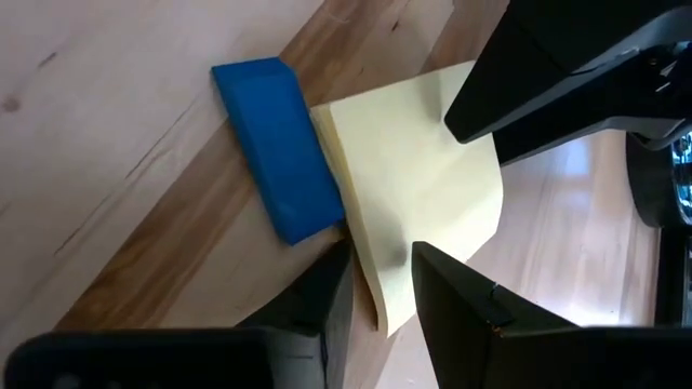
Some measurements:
The distance separating the surface at column 399, row 123 and the small blue eraser at column 279, row 146 is roughly 44 mm.
The distance separating the surface at column 436, row 373 and the surface at column 420, row 145 is roughly 69 mm.
The distance separating the surface at column 249, row 112 and the surface at column 182, row 182 is roughly 22 mm.
The distance separating the surface at column 395, row 267 and the surface at column 137, row 298 is roughly 70 mm.
Seen from the camera, the small blue eraser at column 279, row 146 lies at a depth of 88 mm.
